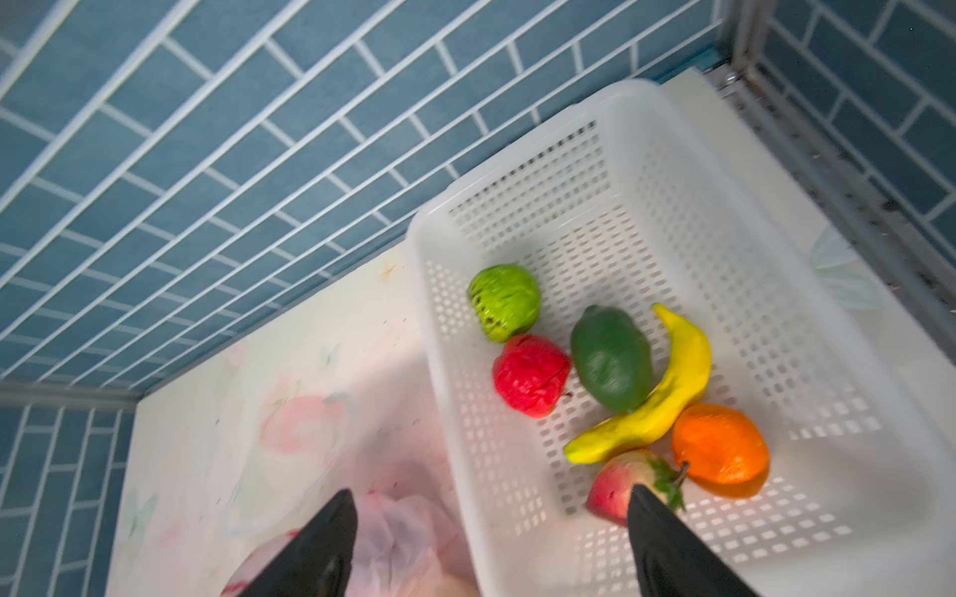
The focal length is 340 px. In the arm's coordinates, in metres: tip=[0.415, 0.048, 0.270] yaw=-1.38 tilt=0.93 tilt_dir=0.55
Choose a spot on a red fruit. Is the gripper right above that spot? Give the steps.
Red fruit: pixel (533, 365)
Going straight down, the gripper lands at: (599, 469)
Error right in the image ≈ -0.039 m
Error up in the image ≈ 0.080 m
Image right, in the arm's axes = (cos(yaw), sin(yaw)) = (cos(-1.38), sin(-1.38)) = (0.190, -0.982)
Image up, in the arm's axes = (-sin(yaw), cos(yaw)) = (0.982, 0.190)
Move = error right × image right + error up × image up = -0.039 × (0.190, -0.982) + 0.080 × (0.982, 0.190) = (0.071, 0.053) m
Target = tip + move = (0.415, 0.048) + (0.071, 0.053) = (0.486, 0.101) m
Distance to move = √(0.071² + 0.053²) = 0.089 m
Lined up (within 0.02 m)? 0.089 ≥ 0.02, so no
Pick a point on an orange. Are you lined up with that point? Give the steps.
Orange: pixel (718, 440)
Going straight down, the gripper lands at: (599, 469)
Error right in the image ≈ 0.090 m
Error up in the image ≈ 0.022 m
Image right, in the arm's axes = (cos(yaw), sin(yaw)) = (cos(-1.38), sin(-1.38)) = (0.190, -0.982)
Image up, in the arm's axes = (-sin(yaw), cos(yaw)) = (0.982, 0.190)
Move = error right × image right + error up × image up = 0.090 × (0.190, -0.982) + 0.022 × (0.982, 0.190) = (0.039, -0.084) m
Target = tip + move = (0.415, 0.048) + (0.039, -0.084) = (0.454, -0.036) m
Distance to move = √(0.039² + (-0.084)²) = 0.093 m
Lined up (within 0.02 m)? 0.093 ≥ 0.02, so no
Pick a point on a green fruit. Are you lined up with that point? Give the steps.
Green fruit: pixel (502, 291)
Going straight down, the gripper lands at: (599, 469)
Error right in the image ≈ -0.063 m
Error up in the image ≈ 0.149 m
Image right, in the arm's axes = (cos(yaw), sin(yaw)) = (cos(-1.38), sin(-1.38)) = (0.190, -0.982)
Image up, in the arm's axes = (-sin(yaw), cos(yaw)) = (0.982, 0.190)
Move = error right × image right + error up × image up = -0.063 × (0.190, -0.982) + 0.149 × (0.982, 0.190) = (0.134, 0.090) m
Target = tip + move = (0.415, 0.048) + (0.134, 0.090) = (0.549, 0.138) m
Distance to move = √(0.134² + 0.090²) = 0.161 m
Lined up (within 0.02 m)? 0.161 ≥ 0.02, so no
